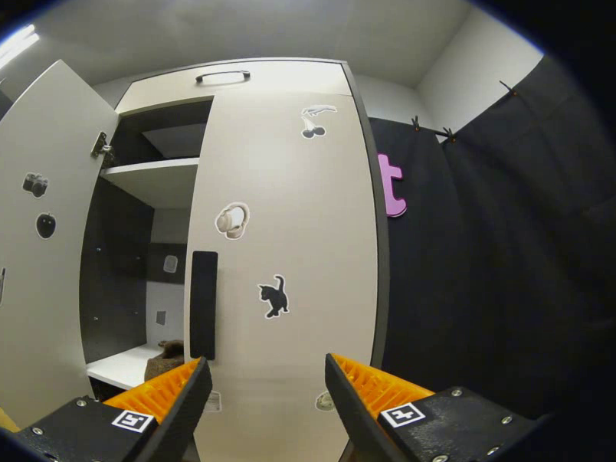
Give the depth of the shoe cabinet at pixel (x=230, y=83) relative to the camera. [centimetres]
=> It's about 38.1 cm away.
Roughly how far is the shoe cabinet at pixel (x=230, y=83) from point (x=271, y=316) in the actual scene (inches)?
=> About 18.6 in.
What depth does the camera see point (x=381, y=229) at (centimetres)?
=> Estimated at 31.6 cm.
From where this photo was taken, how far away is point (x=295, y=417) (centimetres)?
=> 23.2 cm.
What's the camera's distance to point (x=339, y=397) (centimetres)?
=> Maybe 10.5 cm.
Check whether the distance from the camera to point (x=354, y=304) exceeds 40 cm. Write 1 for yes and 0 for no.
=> 0
